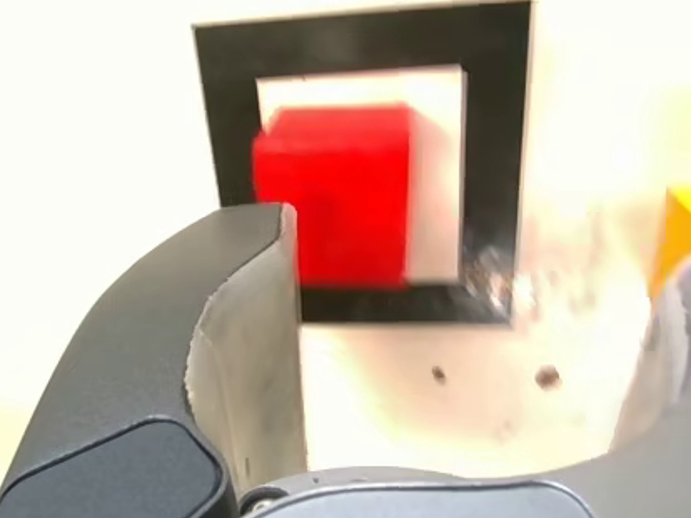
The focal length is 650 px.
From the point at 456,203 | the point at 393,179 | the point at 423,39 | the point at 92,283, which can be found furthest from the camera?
the point at 92,283

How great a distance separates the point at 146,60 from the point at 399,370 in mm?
139

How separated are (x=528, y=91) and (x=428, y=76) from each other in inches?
1.15

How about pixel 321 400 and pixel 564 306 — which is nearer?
pixel 564 306

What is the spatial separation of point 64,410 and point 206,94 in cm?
14.6

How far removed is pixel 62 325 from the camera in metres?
0.25

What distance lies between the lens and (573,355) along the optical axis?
235 mm

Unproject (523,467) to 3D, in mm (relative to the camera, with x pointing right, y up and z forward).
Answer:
(69, -82, 261)

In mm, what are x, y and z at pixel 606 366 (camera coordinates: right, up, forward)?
(91, -38, 236)

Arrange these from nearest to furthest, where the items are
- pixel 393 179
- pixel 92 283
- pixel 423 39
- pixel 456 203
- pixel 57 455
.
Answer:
pixel 57 455 → pixel 393 179 → pixel 423 39 → pixel 456 203 → pixel 92 283

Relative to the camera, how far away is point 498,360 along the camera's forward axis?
0.24 meters

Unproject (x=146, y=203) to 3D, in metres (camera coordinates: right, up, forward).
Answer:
(-0.069, 0.019, 0.220)

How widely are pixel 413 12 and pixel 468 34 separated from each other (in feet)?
0.06

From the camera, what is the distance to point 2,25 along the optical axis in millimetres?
196

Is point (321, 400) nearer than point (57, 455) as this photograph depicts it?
No

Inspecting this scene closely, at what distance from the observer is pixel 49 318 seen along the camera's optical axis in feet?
0.81

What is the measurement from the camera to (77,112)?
207 millimetres

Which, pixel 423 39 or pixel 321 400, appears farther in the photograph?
pixel 321 400

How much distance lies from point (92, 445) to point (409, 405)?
192 mm

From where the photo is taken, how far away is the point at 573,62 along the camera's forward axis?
0.19 metres

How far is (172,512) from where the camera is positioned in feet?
0.20

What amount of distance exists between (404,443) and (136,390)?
19.9 cm

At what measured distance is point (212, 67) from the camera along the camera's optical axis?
0.649 ft
